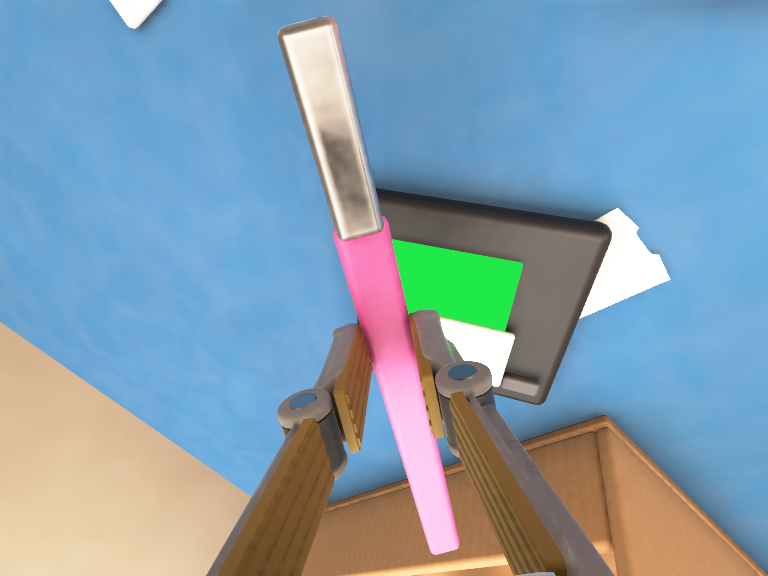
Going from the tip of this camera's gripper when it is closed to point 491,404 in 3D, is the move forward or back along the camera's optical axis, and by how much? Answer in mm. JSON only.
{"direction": "back", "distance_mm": 53}

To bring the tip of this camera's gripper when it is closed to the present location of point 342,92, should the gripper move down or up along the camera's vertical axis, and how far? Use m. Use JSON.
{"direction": "up", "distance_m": 0.090}

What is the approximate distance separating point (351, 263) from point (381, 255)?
1.2 cm

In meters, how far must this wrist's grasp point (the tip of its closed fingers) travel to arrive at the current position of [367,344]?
0.018

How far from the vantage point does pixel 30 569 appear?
110.9 centimetres

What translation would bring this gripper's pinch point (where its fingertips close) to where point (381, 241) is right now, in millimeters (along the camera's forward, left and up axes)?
(-13, 4, 48)

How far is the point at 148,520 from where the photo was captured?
1327mm

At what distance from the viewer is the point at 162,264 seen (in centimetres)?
38.5

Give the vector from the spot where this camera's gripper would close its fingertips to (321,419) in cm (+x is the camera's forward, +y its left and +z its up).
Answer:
(-4.8, 2.1, -1.0)

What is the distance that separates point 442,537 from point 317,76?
0.941ft

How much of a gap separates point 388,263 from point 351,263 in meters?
0.015

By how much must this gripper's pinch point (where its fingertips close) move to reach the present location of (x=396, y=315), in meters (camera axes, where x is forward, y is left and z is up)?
(0.006, -0.003, 0.018)

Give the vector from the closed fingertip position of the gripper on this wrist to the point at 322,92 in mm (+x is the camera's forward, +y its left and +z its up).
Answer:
(-45, 21, 90)

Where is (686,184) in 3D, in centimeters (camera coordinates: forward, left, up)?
(22.3, -16.6, 5.7)

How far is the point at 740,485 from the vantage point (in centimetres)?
33.6

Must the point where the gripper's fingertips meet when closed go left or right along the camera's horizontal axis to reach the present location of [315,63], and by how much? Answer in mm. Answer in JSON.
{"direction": "left", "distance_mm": 23}

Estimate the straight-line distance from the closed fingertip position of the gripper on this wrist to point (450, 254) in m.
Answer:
0.114

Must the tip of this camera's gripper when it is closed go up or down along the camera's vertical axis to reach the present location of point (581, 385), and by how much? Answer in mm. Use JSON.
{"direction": "down", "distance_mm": 48}

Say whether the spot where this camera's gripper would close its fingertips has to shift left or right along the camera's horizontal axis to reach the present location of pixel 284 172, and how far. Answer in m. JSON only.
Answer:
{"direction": "left", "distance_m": 0.074}

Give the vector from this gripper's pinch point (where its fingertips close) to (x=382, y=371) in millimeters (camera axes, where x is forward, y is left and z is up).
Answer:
(22, 3, -10)
